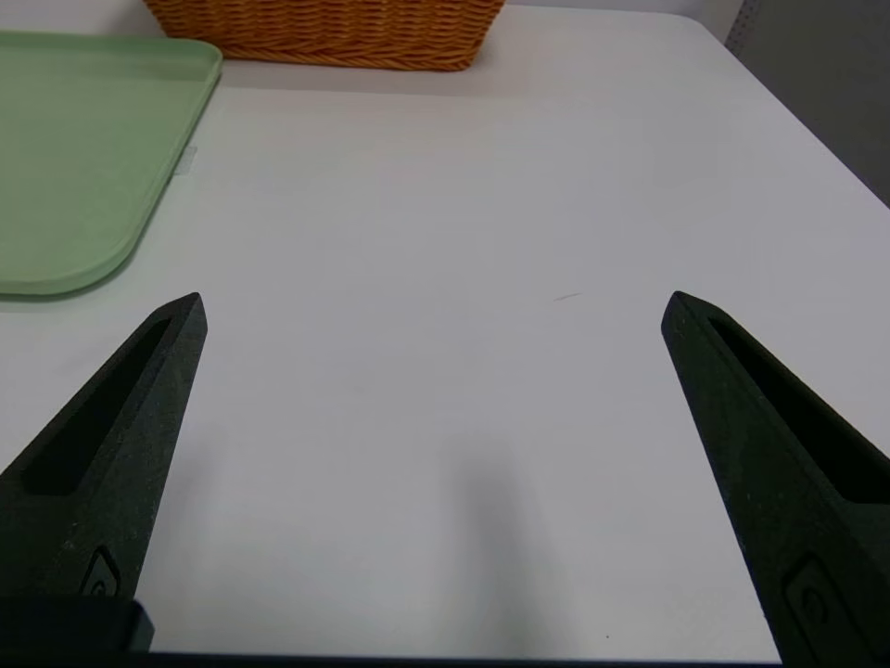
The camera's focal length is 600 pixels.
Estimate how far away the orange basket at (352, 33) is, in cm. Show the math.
Actual size ≈ 22.5 cm
Edge pixels: (169, 35), (484, 35)
Size in the image = 484 − 169 = 315 px
Distance from the camera = focal length × actual size / size in the image = 600 × 22.5 / 315 = 42.9 cm
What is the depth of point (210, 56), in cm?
42.2
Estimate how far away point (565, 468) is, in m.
0.208
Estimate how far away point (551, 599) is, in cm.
17.7
